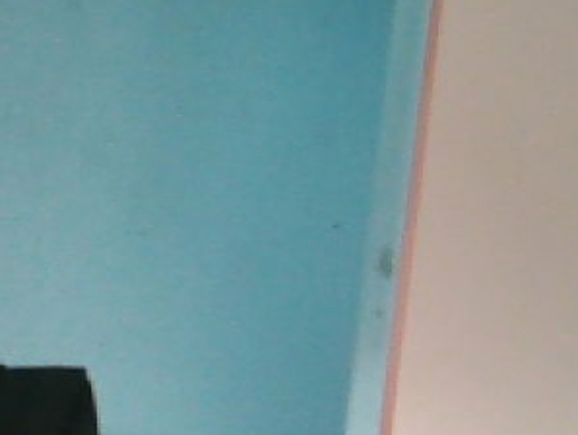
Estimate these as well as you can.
- the spot at column 121, row 24 z distance from camera: 241mm
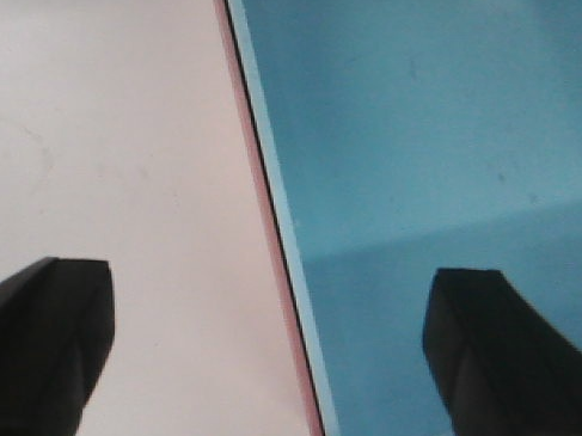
- the spot at column 110, row 62 z distance from camera: 318mm
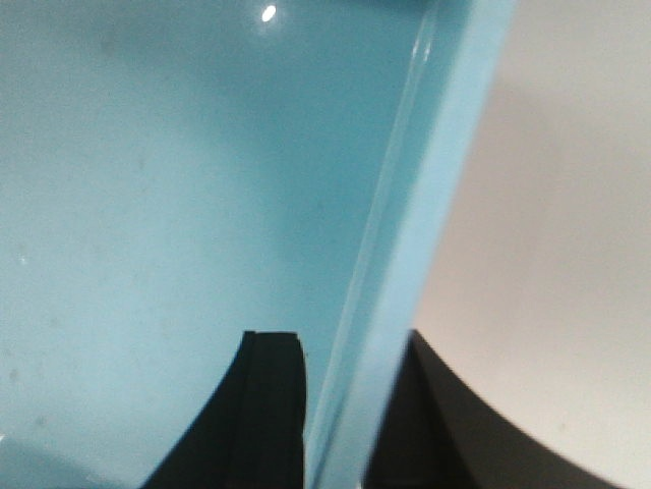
- the spot at column 253, row 304 z distance from camera: 207mm
